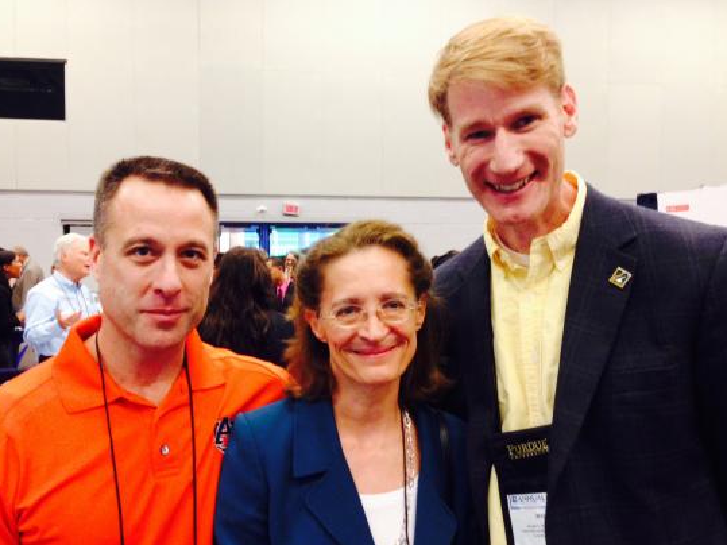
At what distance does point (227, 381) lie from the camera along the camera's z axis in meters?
1.91

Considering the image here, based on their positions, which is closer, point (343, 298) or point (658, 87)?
point (343, 298)

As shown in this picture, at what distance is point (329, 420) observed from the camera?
1.84 m

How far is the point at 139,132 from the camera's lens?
10495 millimetres

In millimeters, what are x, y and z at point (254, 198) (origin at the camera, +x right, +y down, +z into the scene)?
(-1765, -1186, 10933)

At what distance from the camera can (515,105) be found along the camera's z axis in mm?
1562

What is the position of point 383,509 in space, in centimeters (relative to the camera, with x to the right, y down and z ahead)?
(5, 61, 175)

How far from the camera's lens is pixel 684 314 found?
1.52 m

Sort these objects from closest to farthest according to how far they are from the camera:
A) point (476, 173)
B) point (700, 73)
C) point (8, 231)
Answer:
1. point (476, 173)
2. point (8, 231)
3. point (700, 73)

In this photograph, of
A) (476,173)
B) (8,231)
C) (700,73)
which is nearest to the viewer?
(476,173)

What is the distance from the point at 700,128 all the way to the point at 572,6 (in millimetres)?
3132

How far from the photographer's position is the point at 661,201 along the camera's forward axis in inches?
198

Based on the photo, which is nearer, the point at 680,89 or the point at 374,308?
the point at 374,308

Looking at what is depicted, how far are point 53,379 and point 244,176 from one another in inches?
369

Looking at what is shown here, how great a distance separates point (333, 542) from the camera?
1659 mm

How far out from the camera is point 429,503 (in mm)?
1743

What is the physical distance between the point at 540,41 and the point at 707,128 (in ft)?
39.7

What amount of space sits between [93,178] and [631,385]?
10308 millimetres

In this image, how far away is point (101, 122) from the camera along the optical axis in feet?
34.2

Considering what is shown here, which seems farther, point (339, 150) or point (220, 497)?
point (339, 150)

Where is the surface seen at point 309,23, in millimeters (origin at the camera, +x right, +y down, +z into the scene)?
(-869, -3999, 10929)

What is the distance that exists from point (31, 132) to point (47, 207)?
3.81ft

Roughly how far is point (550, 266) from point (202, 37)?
10.0 meters
